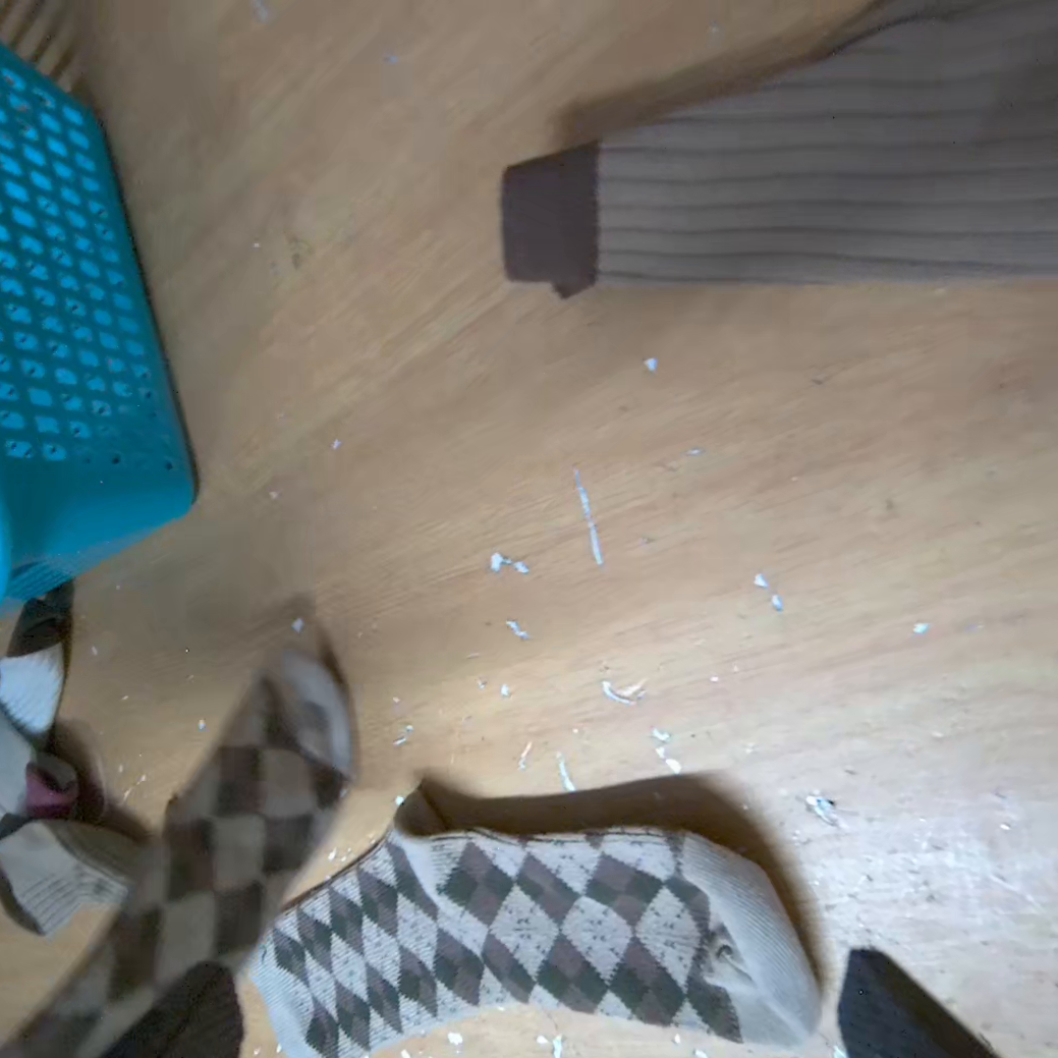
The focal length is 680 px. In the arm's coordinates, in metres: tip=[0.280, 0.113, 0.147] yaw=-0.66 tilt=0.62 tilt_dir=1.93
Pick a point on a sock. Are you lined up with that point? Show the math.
Sock: at (629, 922)
Where the gripper would land if lowered vertically: (758, 718)
Offset right in the picture ≈ -0.040 m
Offset up in the picture ≈ -0.078 m
Picture right, in the arm's axes = (cos(yaw), sin(yaw)) = (cos(-0.66), sin(-0.66)) = (0.790, -0.613)
Picture up, in the arm's axes = (-sin(yaw), cos(yaw)) = (0.613, 0.790)
Move = offset right · picture right + offset up · picture up = -0.040 · (0.790, -0.613) + (-0.078) · (0.613, 0.790) = (-0.079, -0.037) m
Goal = tip + move = (0.280, 0.113) + (-0.079, -0.037) = (0.201, 0.076) m
Distance to move = √((-0.079)² + (-0.037)²) = 0.087 m
Lined up (within 0.02 m)? 0.087 ≥ 0.02, so no
